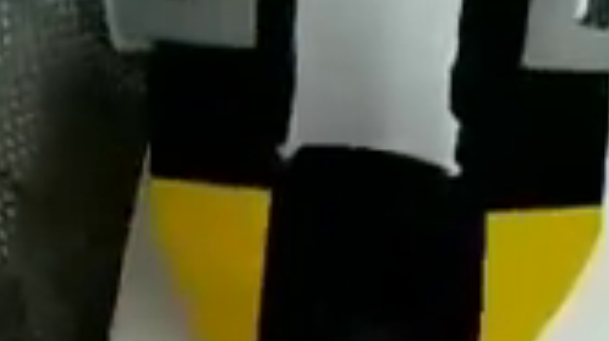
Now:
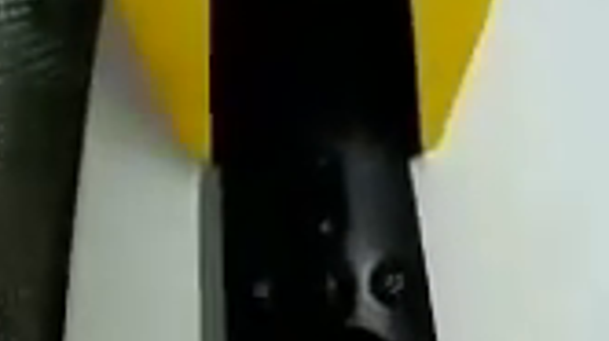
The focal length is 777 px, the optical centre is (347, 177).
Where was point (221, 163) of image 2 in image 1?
out of view
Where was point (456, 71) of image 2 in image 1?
out of view
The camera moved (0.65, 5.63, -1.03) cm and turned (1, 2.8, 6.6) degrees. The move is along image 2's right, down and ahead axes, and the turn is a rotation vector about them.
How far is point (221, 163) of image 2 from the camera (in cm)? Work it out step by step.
Match in image 1: out of view, so can't triangulate
Depth by eye ~ 16.8 cm
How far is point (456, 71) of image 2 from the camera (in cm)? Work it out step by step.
Match in image 1: out of view, so can't triangulate
Depth by eye ~ 16.2 cm
